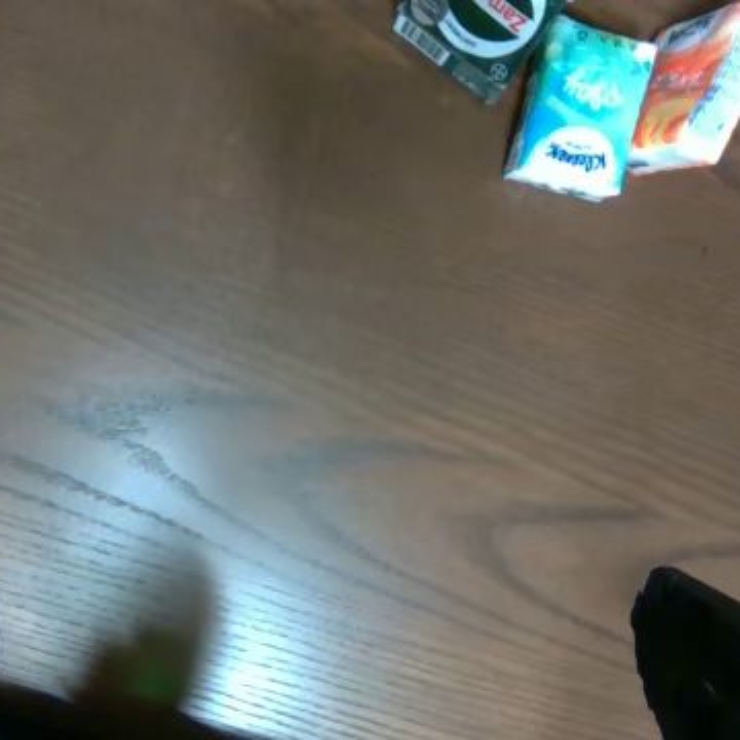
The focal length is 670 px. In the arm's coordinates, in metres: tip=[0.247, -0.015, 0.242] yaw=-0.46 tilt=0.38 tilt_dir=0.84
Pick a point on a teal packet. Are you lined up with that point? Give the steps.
Teal packet: pixel (588, 81)
Going straight down, the gripper lands at: (254, 390)
Gap right in the image ~ 0.155 m
Gap up in the image ~ 0.151 m
Image right, in the arm's axes = (cos(yaw), sin(yaw)) = (cos(-0.46), sin(-0.46)) = (0.896, -0.444)
Image up, in the arm's axes = (-sin(yaw), cos(yaw)) = (0.444, 0.896)
Move = gap right * image right + gap up * image up = 0.155 * (0.896, -0.444) + 0.151 * (0.444, 0.896) = (0.206, 0.066) m
Target = tip + move = (0.247, -0.015) + (0.206, 0.066) = (0.453, 0.051) m
Distance to move = sqrt(0.206**2 + 0.066**2) = 0.216 m
Lined up (within 0.02 m)? 0.216 >= 0.02, so no
